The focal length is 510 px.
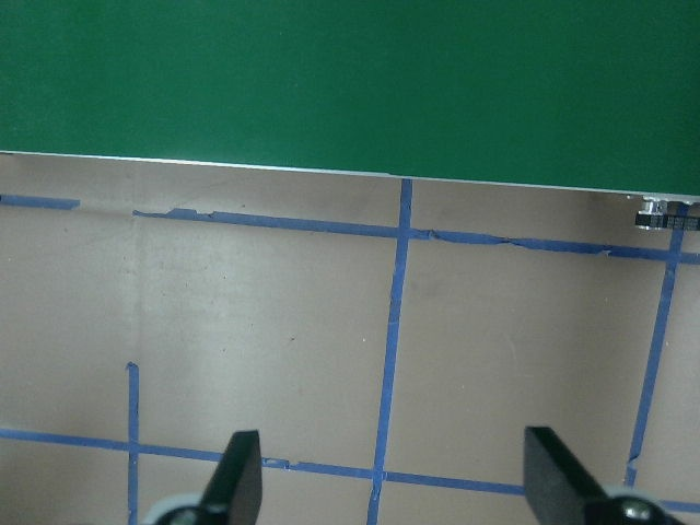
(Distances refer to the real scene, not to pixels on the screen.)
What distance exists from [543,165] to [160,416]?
1.399ft

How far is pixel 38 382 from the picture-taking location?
1.690 ft

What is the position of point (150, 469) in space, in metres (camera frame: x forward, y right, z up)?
(0.525, -0.209, -0.214)

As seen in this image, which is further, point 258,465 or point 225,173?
point 225,173

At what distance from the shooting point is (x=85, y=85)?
1.270ft

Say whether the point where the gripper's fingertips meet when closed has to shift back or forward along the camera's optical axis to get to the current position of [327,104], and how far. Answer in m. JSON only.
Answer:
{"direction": "forward", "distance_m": 0.218}

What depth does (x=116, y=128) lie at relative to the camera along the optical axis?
39.0 cm

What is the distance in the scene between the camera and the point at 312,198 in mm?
464

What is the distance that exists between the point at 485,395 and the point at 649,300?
6.78 inches

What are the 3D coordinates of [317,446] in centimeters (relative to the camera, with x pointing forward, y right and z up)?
(50.8, -3.5, -18.4)

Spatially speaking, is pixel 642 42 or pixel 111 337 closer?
pixel 642 42

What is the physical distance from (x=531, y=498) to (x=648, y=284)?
38.6 cm

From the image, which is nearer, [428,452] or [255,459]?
[255,459]

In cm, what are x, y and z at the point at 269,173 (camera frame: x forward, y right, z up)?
(46.3, -7.5, 8.1)

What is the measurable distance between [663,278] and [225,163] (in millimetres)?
393

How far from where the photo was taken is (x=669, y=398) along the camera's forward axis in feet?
1.562

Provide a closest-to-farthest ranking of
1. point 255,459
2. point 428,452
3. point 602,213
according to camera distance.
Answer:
point 255,459 < point 602,213 < point 428,452

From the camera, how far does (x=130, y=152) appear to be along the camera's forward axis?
1.285 ft

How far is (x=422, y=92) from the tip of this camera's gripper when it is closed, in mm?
282

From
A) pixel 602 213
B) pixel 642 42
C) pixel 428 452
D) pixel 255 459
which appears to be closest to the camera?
pixel 255 459

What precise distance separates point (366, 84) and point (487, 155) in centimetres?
10.3

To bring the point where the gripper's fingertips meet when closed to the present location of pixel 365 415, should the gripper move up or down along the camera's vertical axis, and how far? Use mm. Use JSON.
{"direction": "down", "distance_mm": 92}

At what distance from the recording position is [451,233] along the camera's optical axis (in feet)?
1.515

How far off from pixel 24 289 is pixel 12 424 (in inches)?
5.86

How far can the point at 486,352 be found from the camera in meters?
0.480

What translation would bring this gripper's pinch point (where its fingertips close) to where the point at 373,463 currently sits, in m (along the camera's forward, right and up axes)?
(0.347, 0.009, -0.142)

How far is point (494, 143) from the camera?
0.373 m
